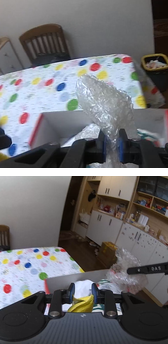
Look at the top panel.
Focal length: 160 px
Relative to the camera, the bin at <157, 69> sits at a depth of 1.23 meters.
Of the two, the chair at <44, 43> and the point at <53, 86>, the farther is the chair at <44, 43>.
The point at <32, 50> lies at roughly 1.45 meters from the camera.
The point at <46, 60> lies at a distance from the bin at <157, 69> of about 0.91 meters.
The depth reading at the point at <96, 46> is 1.39 meters.
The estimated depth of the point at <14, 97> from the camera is 0.64 meters.
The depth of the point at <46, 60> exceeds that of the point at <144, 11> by 0.18 meters.
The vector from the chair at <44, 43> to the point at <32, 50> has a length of 0.14 meters.
